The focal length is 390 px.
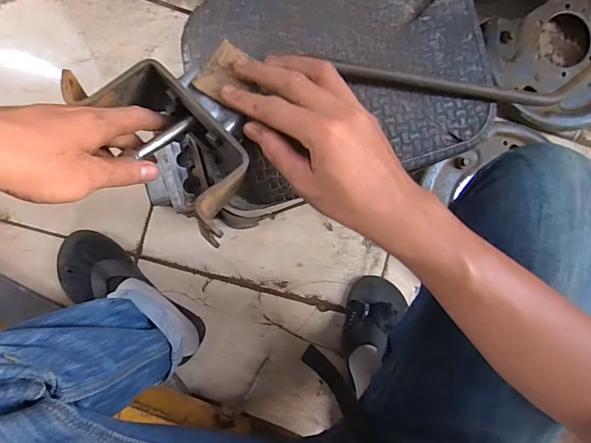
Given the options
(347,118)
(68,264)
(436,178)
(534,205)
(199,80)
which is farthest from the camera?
(436,178)

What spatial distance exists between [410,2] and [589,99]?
19.49 inches

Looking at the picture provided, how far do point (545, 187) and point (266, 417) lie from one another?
0.53 metres

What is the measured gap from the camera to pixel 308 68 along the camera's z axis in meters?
0.28

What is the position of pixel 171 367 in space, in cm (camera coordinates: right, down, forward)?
(-16.1, 18.7, 50.0)

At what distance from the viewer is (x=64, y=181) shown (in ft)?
0.72

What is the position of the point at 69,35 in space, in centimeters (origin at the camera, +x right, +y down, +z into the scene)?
(-36.1, -29.6, 59.7)

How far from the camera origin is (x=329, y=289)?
676 millimetres

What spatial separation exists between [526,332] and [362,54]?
26.4 cm

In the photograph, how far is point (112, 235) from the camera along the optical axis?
621 mm

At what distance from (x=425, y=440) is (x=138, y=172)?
345 millimetres

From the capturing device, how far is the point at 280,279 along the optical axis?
2.179 feet

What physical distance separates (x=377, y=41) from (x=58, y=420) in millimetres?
390

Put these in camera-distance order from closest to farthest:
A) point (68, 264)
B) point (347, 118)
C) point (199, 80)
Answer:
point (347, 118), point (199, 80), point (68, 264)

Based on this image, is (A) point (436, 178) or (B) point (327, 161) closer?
(B) point (327, 161)

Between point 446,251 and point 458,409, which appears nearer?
point 446,251

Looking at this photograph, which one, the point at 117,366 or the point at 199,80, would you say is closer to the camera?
the point at 199,80

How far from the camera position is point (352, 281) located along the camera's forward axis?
0.68 metres

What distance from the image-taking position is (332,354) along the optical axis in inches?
26.40

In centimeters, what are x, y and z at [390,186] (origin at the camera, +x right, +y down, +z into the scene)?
(6.3, -2.4, 26.7)

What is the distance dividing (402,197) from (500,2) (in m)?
0.42

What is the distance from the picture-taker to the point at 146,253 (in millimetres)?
630

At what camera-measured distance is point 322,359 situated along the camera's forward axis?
51.2cm
